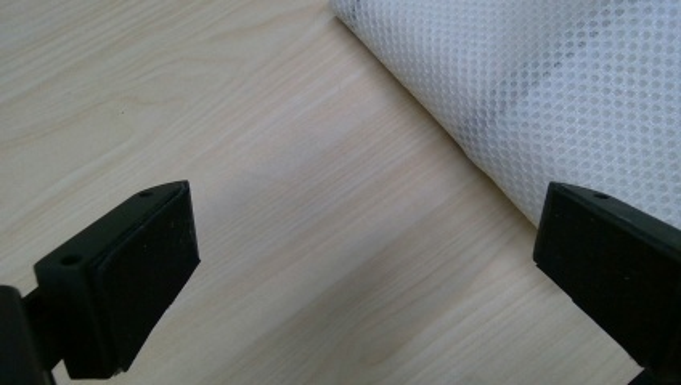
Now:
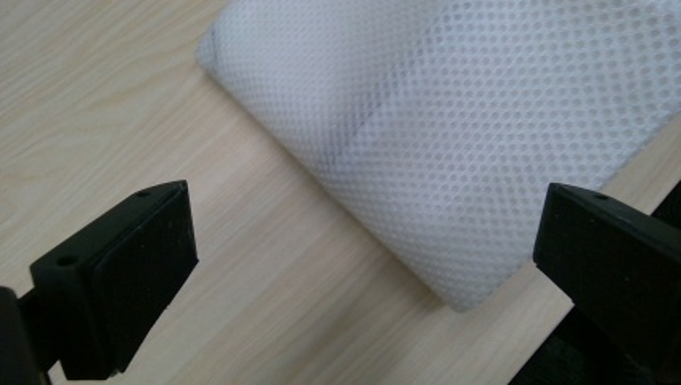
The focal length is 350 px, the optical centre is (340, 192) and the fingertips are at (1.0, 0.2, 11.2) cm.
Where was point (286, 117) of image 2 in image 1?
[436, 71]
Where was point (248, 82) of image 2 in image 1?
[394, 30]
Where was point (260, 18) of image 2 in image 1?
out of view
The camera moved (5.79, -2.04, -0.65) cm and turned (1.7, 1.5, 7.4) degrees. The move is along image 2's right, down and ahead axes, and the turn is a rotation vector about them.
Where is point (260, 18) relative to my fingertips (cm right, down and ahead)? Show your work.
Match in image 1: out of view, so can't triangulate
Estimated depth ≈ 19.1 cm
Right of the camera = (x − centre x) × depth / focal length = (260 − 340) × 19.1 / 350 = -4.4 cm
Down from the camera = (y − centre y) × depth / focal length = (18 − 192) × 19.1 / 350 = -9.5 cm
Offset = (right, down, depth) − fingertips = (-4.4, -9.5, 19.1) − (1.0, 0.2, 11.2) = (-5.4, -9.7, 7.9) cm
Between the fingers? no
